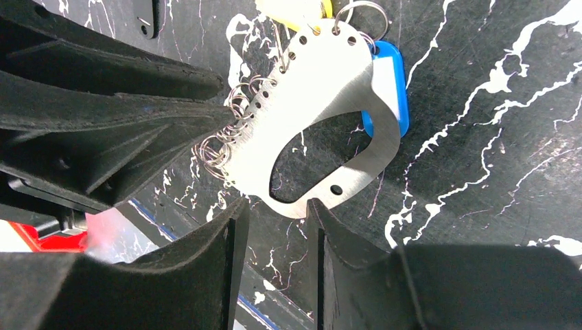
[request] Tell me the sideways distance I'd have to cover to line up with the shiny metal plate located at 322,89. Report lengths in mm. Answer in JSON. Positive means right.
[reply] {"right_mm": 24}
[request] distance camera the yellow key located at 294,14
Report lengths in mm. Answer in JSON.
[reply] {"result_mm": 146}
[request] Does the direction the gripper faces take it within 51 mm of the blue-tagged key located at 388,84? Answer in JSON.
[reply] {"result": false}
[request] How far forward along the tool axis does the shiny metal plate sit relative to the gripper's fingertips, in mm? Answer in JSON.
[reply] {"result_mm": 46}
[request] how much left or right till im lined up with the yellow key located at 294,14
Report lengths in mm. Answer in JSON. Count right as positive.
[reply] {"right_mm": 10}
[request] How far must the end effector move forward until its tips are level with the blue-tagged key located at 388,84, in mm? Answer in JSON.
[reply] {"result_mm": 34}
